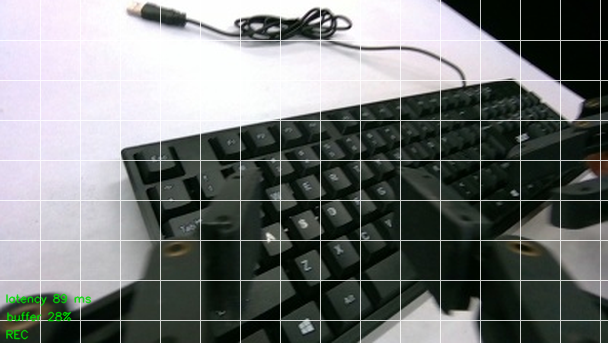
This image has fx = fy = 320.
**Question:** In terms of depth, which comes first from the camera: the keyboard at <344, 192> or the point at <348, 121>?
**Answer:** The keyboard at <344, 192>

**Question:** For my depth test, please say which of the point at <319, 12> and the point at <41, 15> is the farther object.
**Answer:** The point at <319, 12>

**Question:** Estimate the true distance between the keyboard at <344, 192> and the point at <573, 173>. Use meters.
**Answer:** 0.242 m

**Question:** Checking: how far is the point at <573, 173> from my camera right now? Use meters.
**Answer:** 0.282 m

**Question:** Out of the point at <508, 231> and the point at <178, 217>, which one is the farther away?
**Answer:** The point at <508, 231>

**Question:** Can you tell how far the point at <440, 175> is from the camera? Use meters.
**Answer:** 0.213 m

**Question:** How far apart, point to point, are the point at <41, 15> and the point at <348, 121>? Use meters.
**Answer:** 0.238 m

